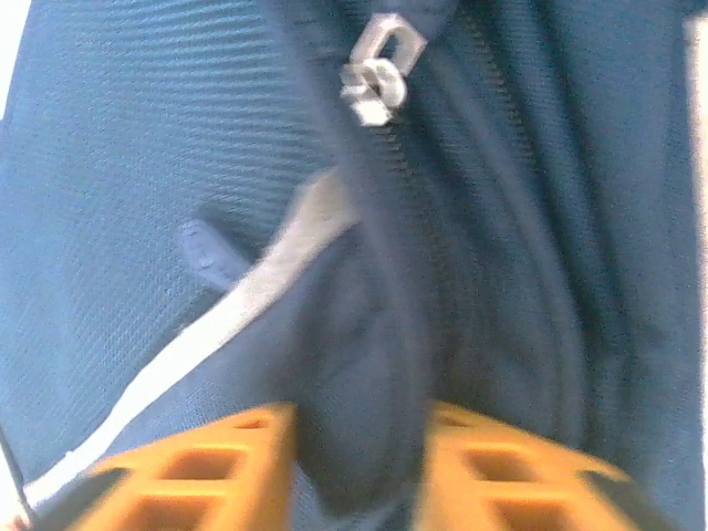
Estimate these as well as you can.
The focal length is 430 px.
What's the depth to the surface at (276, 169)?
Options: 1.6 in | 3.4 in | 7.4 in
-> 3.4 in
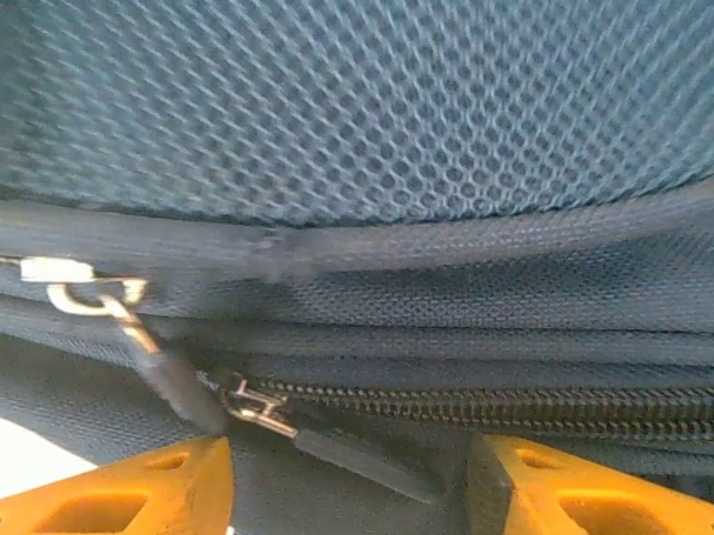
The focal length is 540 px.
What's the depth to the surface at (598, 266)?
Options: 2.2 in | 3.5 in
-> 3.5 in
